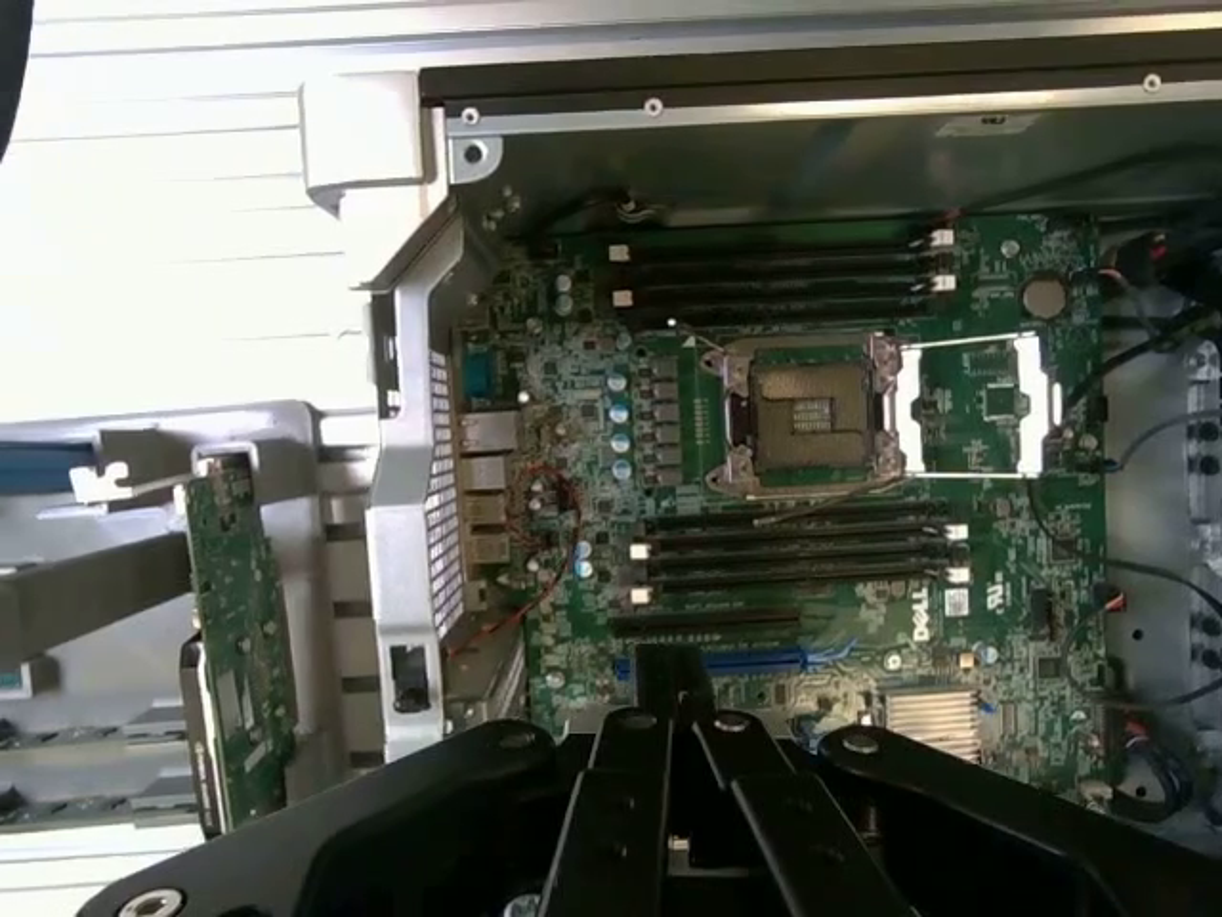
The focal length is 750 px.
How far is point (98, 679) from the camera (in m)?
0.374
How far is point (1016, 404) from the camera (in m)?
0.355
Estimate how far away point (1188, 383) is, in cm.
36.9
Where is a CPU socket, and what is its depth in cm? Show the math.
Position in the image: (808, 415)
Opposite edges: (726, 419), (892, 413)
Size in the image = √((892 − 726)² + (419 − 413)²) = 166 px
Physical size ≈ 7.7 cm
Distance = focal length × physical size / size in the image = 750 × 7.7 / 166 = 34.8 cm
